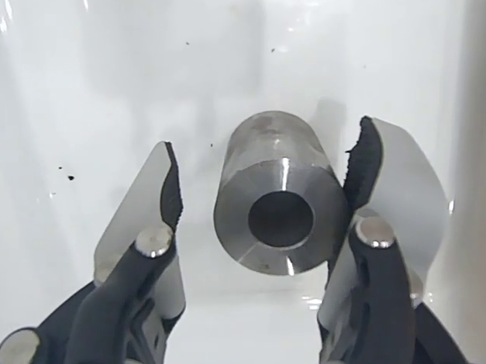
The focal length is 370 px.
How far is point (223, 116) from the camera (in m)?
0.14
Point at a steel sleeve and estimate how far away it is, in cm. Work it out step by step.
Location: (277, 203)
Endpoints: (220, 182), (347, 207)
Size in pixels = √((347 - 220)² + (207 - 182)²) = 129 px
Real size ≈ 3.5 cm
Depth = focal length × real size / size in pixels = 370 × 3.5 / 129 = 10.0 cm
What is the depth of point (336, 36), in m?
0.13
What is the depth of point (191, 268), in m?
0.17
